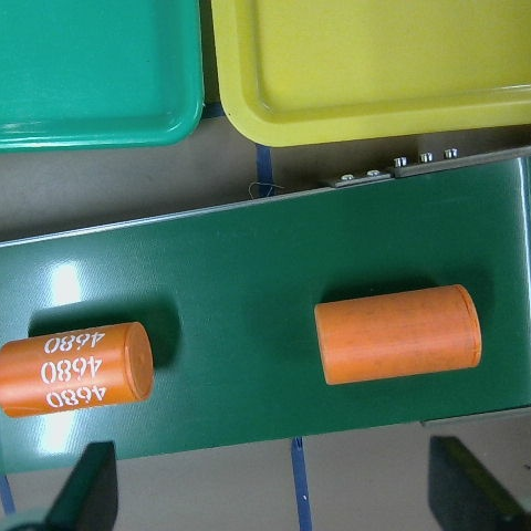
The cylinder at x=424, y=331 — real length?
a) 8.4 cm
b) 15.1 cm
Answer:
a
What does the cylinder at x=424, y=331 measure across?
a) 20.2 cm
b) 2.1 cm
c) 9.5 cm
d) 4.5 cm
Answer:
d
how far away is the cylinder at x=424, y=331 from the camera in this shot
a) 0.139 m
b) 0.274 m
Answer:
b
